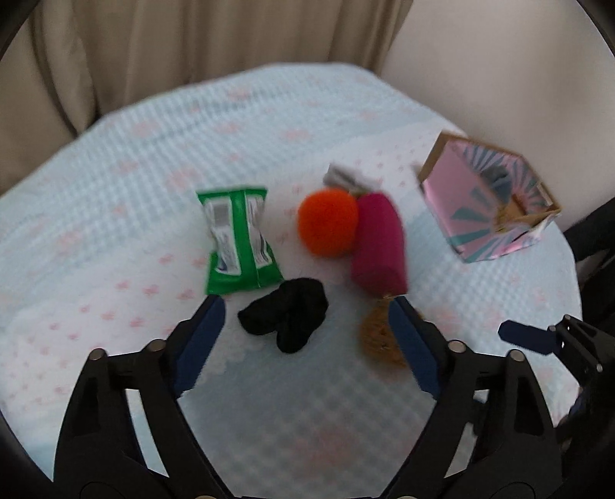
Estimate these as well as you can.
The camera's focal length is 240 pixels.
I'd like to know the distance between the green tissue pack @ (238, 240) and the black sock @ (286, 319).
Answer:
8.2 centimetres.
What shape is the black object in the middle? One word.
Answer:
Star
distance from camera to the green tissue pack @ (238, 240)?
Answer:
20.9 centimetres.
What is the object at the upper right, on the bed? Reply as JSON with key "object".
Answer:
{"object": "open cardboard box"}
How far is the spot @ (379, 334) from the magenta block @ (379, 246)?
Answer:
7.7 centimetres.
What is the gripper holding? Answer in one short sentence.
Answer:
The gripper isn't holding anything.
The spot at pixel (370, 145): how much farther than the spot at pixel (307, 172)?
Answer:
8.9 centimetres.
